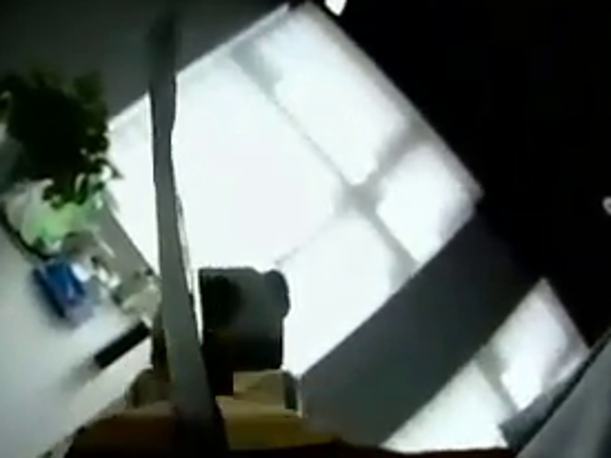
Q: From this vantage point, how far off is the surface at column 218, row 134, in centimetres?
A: ~264.6 centimetres
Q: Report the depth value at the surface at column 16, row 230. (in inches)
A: ~34.8 inches
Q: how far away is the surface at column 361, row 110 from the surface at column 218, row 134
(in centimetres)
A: ~89.7 centimetres
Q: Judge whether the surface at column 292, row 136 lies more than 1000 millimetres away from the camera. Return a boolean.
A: true
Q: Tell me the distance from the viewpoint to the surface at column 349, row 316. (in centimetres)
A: ~260.6 centimetres
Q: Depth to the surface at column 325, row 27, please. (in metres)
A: ~2.920 metres
